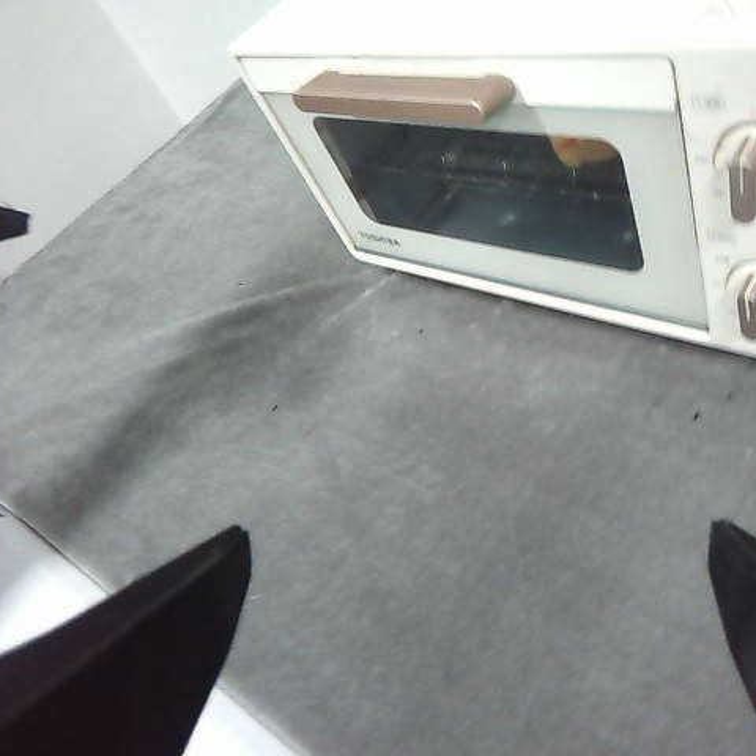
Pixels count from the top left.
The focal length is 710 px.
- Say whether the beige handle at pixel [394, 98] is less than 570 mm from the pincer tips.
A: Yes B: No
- A
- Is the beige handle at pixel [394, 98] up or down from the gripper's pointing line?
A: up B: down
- A
